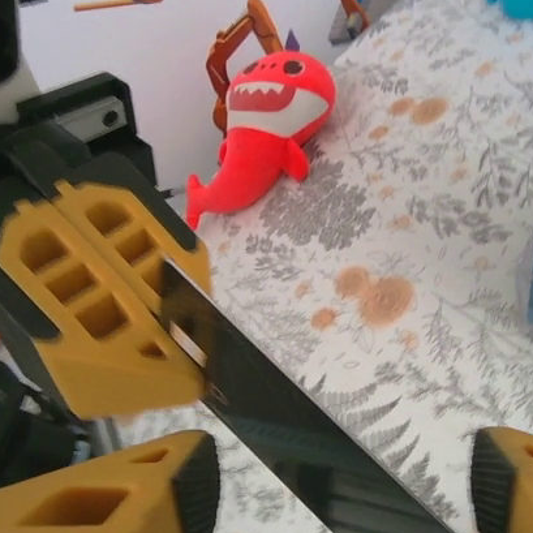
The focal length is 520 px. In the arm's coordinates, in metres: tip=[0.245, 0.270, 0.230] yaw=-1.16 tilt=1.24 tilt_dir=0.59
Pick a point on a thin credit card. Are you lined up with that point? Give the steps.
Thin credit card: at (302, 438)
Spot straight below the gripper: (405, 497)
Offset right in the picture ≈ -0.020 m
Offset up in the picture ≈ 0.014 m
Picture right, in the arm's axes = (cos(yaw), sin(yaw)) = (cos(-1.16), sin(-1.16)) = (0.399, -0.917)
Picture up, in the arm's axes = (-sin(yaw), cos(yaw)) = (0.917, 0.399)
Move = offset right × picture right + offset up × picture up = -0.020 × (0.399, -0.917) + 0.014 × (0.917, 0.399) = (0.005, 0.024) m
Goal = tip + move = (0.245, 0.270) + (0.005, 0.024) = (0.250, 0.294) m
Distance to move = √(0.005² + 0.024²) = 0.025 m
Lined up (within 0.02 m)? 0.025 ≥ 0.02, so no
